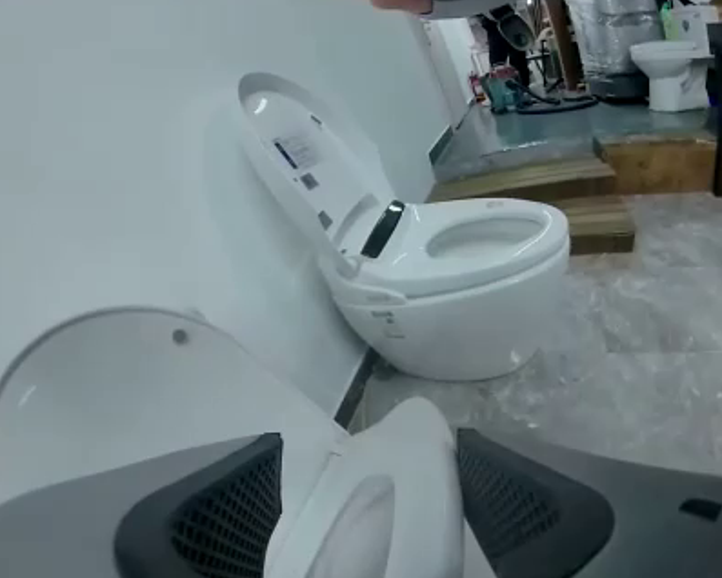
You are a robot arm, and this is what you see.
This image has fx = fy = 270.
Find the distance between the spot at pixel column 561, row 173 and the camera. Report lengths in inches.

Close to 45.3 in.

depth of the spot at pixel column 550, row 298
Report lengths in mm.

585 mm or so.

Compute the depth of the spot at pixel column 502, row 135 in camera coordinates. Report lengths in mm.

About 1738 mm.

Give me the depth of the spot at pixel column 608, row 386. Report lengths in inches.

Estimated at 22.7 in.

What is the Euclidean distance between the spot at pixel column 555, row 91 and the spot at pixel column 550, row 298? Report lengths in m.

I get 3.284 m.

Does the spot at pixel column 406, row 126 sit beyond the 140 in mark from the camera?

No

